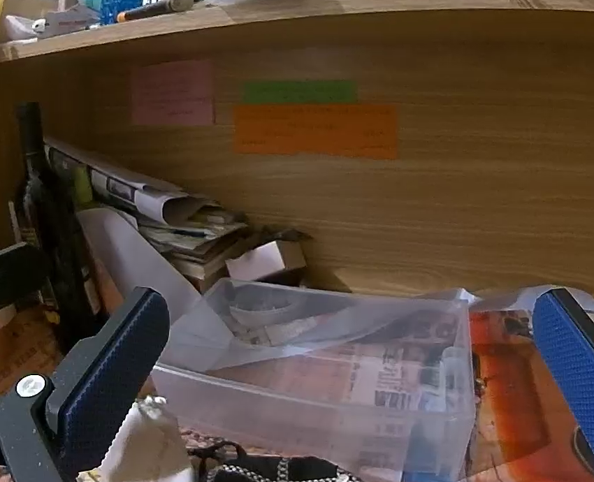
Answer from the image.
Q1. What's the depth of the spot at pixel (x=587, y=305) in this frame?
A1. 43.0 cm.

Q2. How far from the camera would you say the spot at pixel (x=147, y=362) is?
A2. 9.9 cm.

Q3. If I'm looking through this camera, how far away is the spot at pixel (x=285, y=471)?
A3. 26.9 cm.

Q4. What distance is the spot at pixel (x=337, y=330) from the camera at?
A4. 45.8 cm.

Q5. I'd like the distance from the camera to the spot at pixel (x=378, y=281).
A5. 52.9 cm.

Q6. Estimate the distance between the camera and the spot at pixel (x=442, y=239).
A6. 48.1 cm.

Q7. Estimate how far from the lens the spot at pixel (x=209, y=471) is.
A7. 26.7 cm.

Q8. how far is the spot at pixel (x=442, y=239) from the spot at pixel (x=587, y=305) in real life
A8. 20.4 cm.

